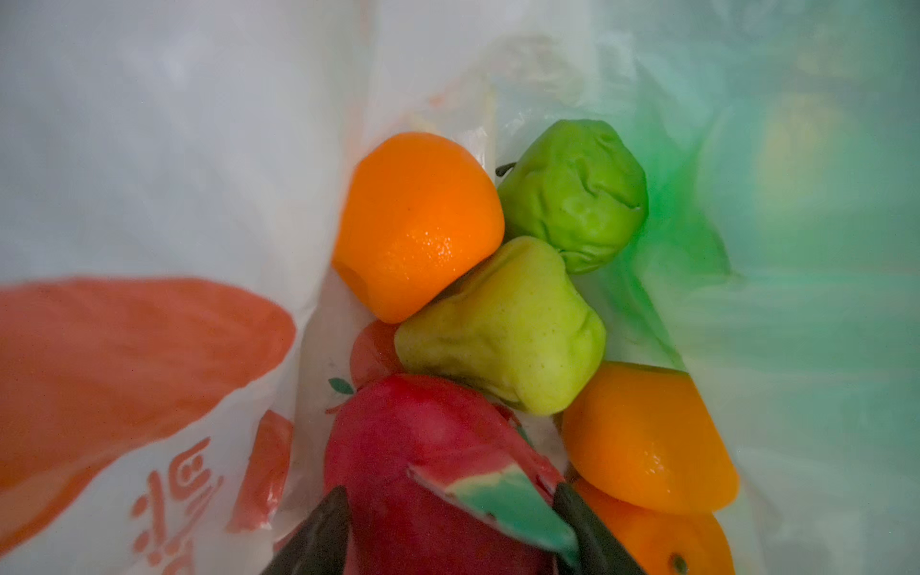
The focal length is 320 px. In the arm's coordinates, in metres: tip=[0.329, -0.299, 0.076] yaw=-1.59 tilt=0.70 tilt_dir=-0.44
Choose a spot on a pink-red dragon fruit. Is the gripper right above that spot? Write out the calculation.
Pink-red dragon fruit: pixel (413, 448)
Where the gripper would land: (444, 501)
Offset right in the picture ≈ -0.011 m
Offset up in the picture ≈ 0.016 m
Picture right, in the arm's axes = (cos(yaw), sin(yaw)) = (cos(-1.59), sin(-1.59)) = (-0.019, -1.000)
Picture up, in the arm's axes = (-sin(yaw), cos(yaw)) = (1.000, -0.019)
Move = offset right · picture right + offset up · picture up = -0.011 · (-0.019, -1.000) + 0.016 · (1.000, -0.019) = (0.016, 0.011) m
Target = tip + move = (0.329, -0.299) + (0.016, 0.011) = (0.345, -0.288) m
Length of the move = √(0.016² + 0.011²) = 0.019 m
Lined up (within 0.02 m)? 0.019 < 0.02, so yes
